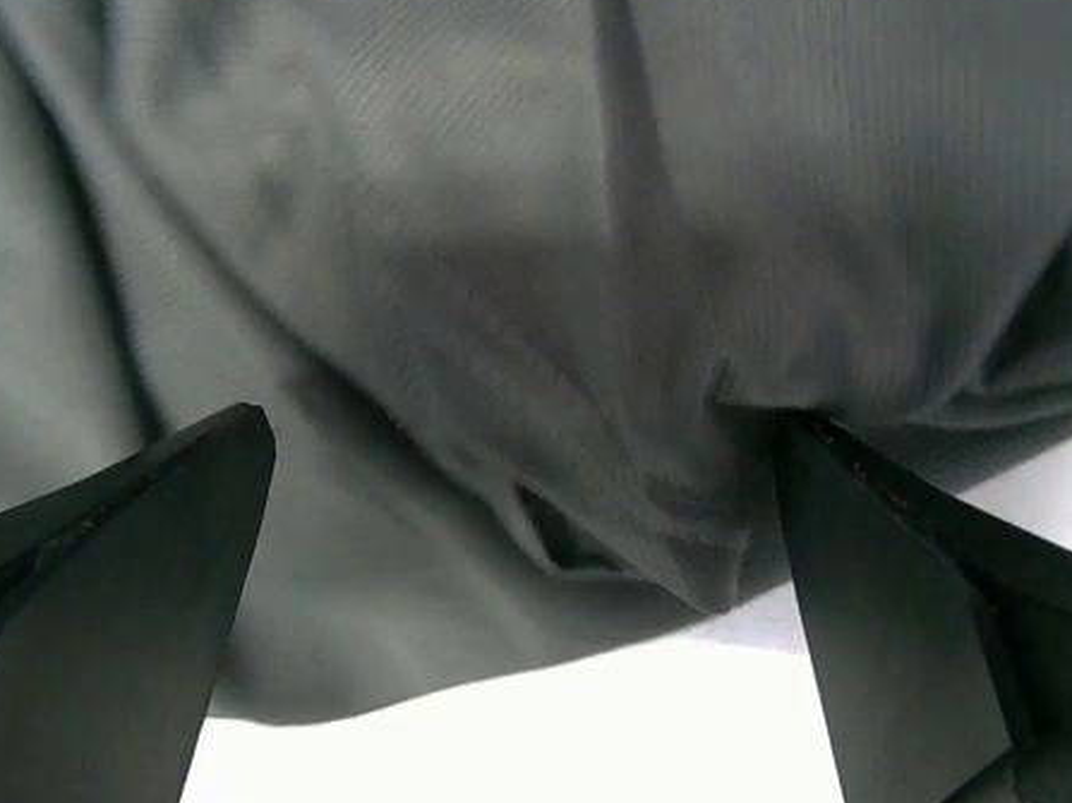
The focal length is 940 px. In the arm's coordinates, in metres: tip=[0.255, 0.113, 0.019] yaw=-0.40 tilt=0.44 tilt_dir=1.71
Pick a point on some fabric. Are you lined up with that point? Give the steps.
Fabric: pixel (526, 111)
Spot straight below the gripper: (522, 427)
Offset right in the image ≈ 0.002 m
Offset up in the image ≈ 0.052 m
Image right, in the arm's axes = (cos(yaw), sin(yaw)) = (cos(-0.40), sin(-0.40)) = (0.921, -0.389)
Image up, in the arm's axes = (-sin(yaw), cos(yaw)) = (0.389, 0.921)
Move = offset right × image right + offset up × image up = 0.002 × (0.921, -0.389) + 0.052 × (0.389, 0.921) = (0.022, 0.047) m
Target = tip + move = (0.255, 0.113) + (0.022, 0.047) = (0.277, 0.160) m
Length of the move = √(0.022² + 0.047²) = 0.052 m
Lined up (within 0.02 m)? 0.052 ≥ 0.02, so no
